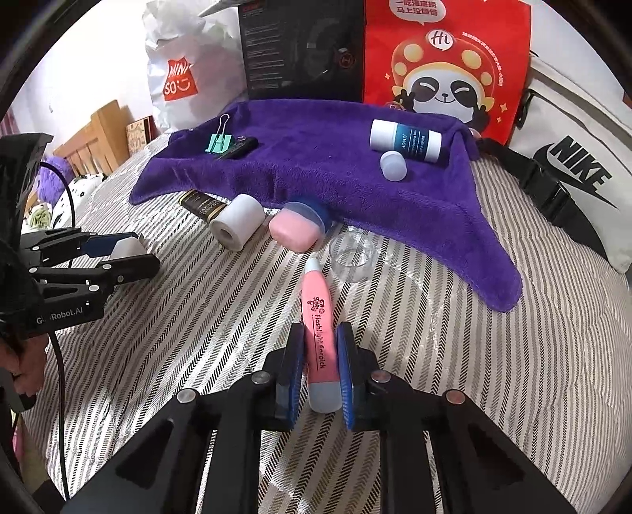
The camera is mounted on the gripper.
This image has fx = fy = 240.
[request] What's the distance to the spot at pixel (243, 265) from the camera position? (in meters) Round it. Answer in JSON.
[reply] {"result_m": 0.16}
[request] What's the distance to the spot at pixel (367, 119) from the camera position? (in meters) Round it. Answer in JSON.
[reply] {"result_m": 0.27}
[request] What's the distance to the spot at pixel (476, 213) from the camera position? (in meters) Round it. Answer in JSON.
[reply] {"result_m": 0.13}
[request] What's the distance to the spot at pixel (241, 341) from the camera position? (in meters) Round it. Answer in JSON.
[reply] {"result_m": 0.13}
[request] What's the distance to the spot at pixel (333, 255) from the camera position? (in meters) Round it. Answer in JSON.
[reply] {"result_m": 0.16}
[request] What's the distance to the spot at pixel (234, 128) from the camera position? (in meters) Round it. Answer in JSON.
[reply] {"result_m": 0.30}
